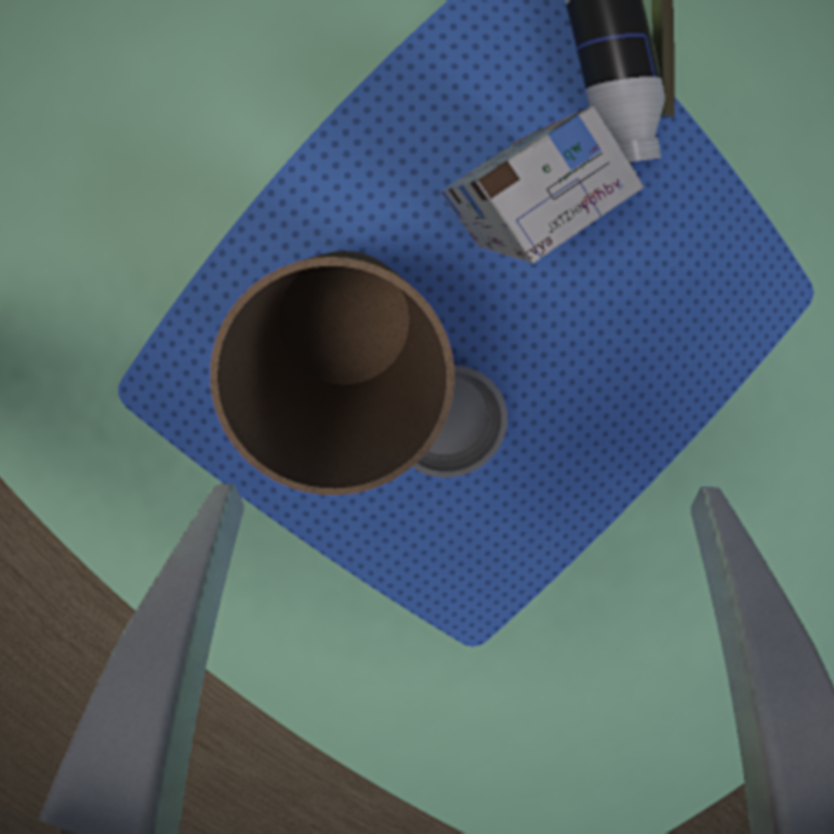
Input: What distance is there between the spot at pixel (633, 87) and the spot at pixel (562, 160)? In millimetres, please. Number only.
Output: 122
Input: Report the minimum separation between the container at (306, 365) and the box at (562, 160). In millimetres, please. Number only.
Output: 47
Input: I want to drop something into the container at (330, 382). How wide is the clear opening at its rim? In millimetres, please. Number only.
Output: 93
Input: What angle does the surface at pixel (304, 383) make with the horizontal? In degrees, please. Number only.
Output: 87
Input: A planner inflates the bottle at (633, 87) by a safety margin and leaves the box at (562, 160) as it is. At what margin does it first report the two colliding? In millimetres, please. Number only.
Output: 38
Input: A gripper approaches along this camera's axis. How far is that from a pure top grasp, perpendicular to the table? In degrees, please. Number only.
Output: 20
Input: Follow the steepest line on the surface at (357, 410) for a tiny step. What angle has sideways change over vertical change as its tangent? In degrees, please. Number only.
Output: 2
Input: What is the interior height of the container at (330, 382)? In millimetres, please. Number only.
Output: 141
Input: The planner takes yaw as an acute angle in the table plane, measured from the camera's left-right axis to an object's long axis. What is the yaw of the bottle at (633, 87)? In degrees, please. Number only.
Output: 76
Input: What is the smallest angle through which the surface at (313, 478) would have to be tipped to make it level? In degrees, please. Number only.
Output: 87
